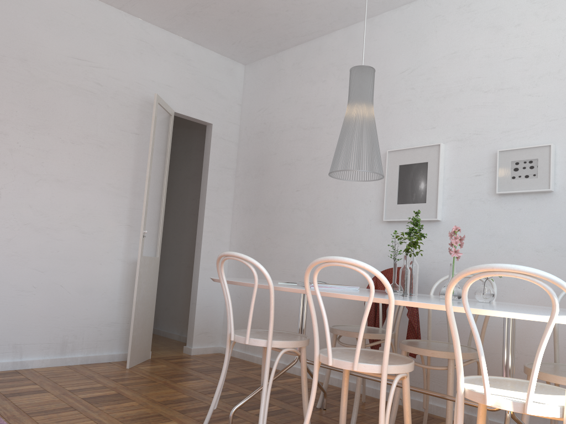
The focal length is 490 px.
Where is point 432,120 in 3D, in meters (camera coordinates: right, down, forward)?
(1.04, -0.70, 3.42)

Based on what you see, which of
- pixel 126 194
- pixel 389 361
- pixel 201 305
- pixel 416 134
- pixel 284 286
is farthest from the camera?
pixel 201 305

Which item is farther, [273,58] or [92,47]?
[273,58]

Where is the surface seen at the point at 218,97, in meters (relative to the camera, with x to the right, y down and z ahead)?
(-0.63, -1.20, 4.81)

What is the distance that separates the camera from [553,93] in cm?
287

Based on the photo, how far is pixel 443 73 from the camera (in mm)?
3407

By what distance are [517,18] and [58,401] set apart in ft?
11.9

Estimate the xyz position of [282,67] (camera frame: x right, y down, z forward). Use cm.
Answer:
(0, -144, 462)

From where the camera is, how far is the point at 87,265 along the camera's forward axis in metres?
3.87

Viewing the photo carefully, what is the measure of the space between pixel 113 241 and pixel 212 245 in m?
1.00

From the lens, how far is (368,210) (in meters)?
3.72

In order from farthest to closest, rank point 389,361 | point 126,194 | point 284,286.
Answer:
point 126,194 > point 284,286 > point 389,361

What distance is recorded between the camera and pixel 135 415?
268 centimetres

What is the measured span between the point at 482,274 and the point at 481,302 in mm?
782

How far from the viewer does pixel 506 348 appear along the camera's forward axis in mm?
1975

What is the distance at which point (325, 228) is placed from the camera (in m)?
4.00

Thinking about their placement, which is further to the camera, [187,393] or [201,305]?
[201,305]

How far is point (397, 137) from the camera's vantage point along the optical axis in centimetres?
361

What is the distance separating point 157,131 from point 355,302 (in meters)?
2.13

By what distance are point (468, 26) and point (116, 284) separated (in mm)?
3287

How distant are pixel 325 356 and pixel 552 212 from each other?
1.69 meters

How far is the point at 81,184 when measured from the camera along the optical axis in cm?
385

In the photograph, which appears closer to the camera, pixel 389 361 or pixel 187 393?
pixel 389 361
